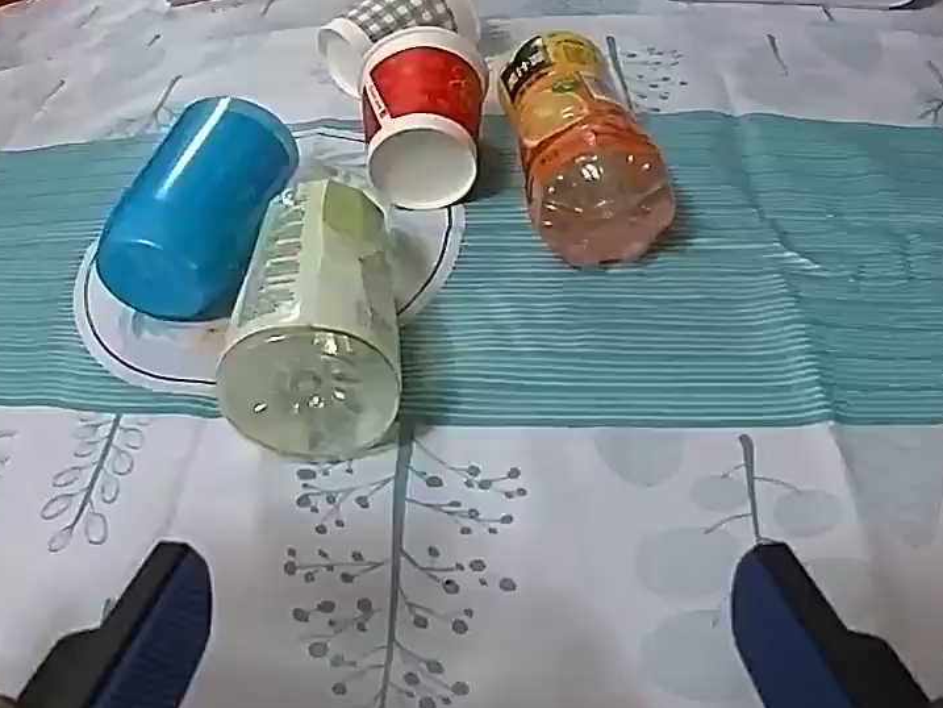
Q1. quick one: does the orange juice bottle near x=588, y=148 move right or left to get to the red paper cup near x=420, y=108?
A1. Left.

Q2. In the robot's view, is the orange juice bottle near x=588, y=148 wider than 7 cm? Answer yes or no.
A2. No.

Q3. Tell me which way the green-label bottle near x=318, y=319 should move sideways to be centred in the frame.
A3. Right.

